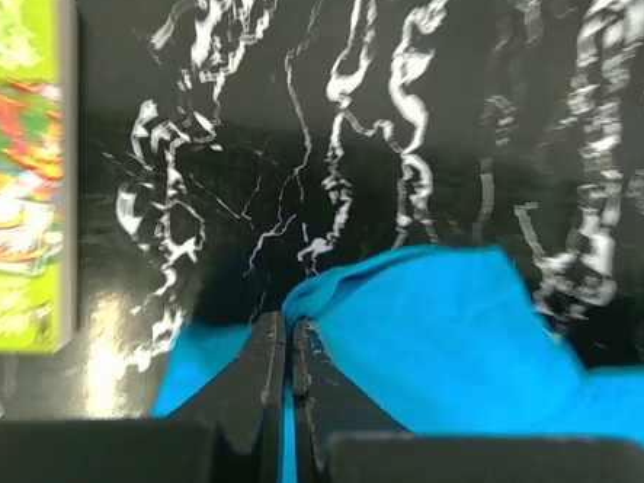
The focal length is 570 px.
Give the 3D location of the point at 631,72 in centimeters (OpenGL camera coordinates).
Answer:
(20.7, 11.3, -38.6)

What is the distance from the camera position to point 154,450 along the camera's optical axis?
3.2cm

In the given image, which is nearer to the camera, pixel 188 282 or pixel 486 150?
pixel 188 282

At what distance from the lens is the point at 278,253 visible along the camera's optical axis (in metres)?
0.349

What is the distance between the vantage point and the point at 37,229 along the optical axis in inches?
11.68

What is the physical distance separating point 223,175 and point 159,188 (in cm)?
3.9

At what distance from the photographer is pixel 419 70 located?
35.9 cm

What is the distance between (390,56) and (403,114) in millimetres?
37

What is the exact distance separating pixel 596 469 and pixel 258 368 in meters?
0.075

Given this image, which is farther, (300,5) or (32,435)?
(300,5)

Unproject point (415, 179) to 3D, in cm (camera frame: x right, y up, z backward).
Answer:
(5.9, 3.9, -36.3)

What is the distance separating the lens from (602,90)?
1.257ft

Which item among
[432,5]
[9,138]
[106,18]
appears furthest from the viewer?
[432,5]

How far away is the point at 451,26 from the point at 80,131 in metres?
0.236

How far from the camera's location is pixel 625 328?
397mm

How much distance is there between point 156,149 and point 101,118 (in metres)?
0.036

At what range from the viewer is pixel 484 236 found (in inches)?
14.72

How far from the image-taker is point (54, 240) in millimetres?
298

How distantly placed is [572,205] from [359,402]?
34.0 cm

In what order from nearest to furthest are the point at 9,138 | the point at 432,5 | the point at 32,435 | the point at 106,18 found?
the point at 32,435, the point at 9,138, the point at 106,18, the point at 432,5

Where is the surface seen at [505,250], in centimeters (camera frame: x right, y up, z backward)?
(12.0, -0.6, -37.7)

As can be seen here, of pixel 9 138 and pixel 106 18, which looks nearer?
pixel 9 138

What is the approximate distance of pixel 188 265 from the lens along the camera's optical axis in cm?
33.9
